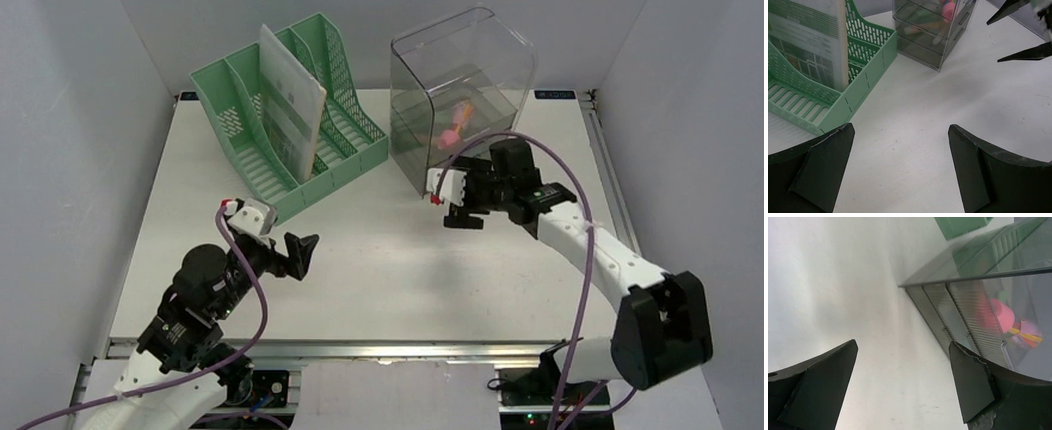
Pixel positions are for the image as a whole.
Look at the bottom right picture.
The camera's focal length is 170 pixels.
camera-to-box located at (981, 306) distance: 197 mm.
